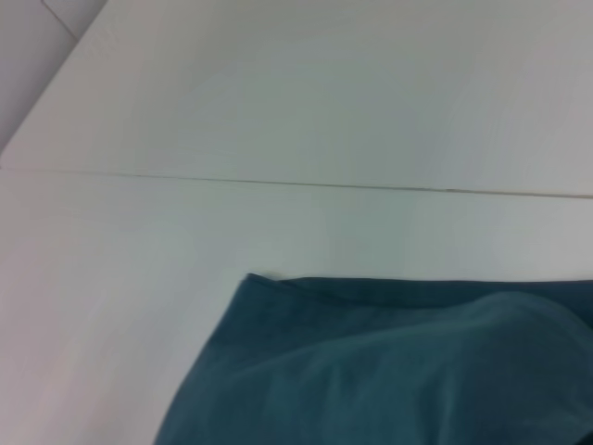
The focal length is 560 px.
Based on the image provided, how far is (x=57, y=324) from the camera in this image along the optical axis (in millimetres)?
481

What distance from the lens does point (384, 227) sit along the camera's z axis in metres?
0.387

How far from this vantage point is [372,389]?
1.036 feet

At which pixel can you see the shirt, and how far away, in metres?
(372,370), 0.324 metres

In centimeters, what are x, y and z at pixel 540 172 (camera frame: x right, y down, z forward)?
(15.1, -3.3, 35.9)

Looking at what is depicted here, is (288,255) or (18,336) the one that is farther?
(18,336)

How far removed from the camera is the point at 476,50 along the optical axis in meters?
0.444

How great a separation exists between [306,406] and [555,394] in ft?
0.440

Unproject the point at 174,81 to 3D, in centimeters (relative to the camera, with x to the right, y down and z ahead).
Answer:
(-14.0, -15.9, 62.3)

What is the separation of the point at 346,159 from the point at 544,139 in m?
0.141

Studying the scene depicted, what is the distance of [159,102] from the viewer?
613 mm

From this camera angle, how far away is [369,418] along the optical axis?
0.307 metres

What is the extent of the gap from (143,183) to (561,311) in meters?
0.387

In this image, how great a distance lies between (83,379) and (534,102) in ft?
1.266

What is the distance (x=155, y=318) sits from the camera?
433 millimetres

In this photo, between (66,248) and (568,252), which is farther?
(66,248)

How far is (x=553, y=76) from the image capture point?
397mm

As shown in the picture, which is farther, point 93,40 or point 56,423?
point 93,40
